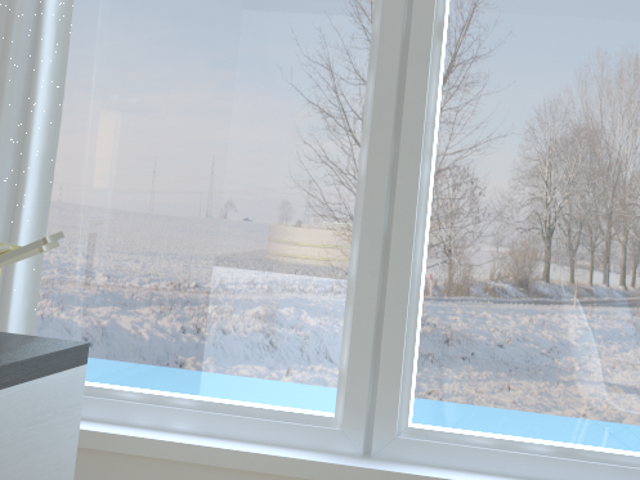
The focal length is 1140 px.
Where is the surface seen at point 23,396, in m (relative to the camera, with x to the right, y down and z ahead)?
(-0.50, 0.26, 2.05)

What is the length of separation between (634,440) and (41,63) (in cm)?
196

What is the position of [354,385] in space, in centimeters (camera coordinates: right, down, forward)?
(10, 40, 325)

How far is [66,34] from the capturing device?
11.0ft

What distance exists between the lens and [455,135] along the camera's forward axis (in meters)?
3.18

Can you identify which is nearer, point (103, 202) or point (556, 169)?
point (556, 169)

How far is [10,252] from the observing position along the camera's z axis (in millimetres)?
2067

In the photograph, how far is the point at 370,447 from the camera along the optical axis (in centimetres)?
330

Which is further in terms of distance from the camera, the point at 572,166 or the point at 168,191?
the point at 168,191

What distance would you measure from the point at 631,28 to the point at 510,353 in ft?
3.13

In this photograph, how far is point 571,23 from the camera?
308 centimetres

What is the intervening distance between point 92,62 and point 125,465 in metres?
1.16

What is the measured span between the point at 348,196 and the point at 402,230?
19cm

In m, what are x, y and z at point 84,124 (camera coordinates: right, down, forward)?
(-0.70, -0.35, 3.48)

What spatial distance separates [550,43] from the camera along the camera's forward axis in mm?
3101

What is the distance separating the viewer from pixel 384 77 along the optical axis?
320cm

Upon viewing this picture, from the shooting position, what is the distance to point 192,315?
11.2ft

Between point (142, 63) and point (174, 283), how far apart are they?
656 millimetres

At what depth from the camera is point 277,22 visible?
3.31 m

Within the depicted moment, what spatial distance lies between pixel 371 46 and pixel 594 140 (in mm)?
685
